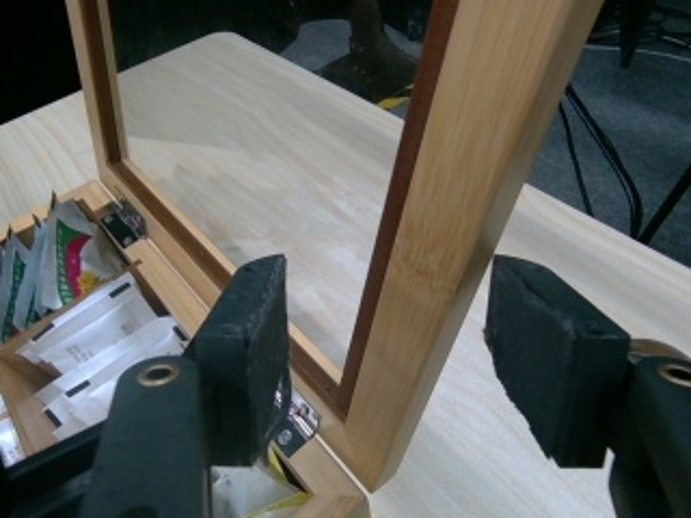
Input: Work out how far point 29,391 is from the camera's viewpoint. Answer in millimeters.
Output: 198 millimeters
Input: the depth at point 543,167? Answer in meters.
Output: 1.290 meters
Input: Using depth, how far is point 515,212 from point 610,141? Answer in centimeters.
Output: 122.6 centimeters
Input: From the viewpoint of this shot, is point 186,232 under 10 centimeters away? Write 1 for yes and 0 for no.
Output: 0
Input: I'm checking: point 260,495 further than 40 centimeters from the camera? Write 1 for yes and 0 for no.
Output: 0
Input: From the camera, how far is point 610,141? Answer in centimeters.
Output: 133.2 centimeters
